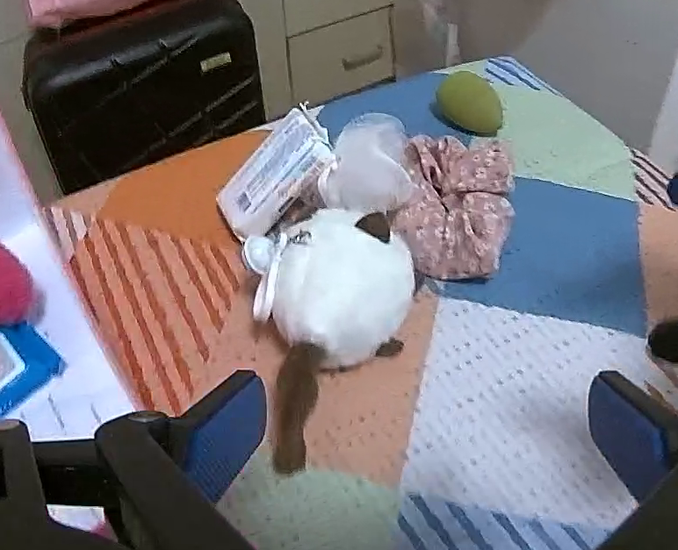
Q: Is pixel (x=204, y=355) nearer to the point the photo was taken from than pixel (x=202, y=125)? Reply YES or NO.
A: YES.
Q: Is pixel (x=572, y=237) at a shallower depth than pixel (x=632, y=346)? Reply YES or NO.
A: NO.
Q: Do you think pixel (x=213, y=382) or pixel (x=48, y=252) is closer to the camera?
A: Pixel (x=213, y=382).
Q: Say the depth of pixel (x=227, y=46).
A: 92.0 cm.
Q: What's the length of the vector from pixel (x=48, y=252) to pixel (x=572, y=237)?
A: 34.6 cm.
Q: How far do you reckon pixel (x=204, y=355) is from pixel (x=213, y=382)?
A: 1.9 cm.
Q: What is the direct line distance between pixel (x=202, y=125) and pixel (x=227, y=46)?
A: 13.0 cm.
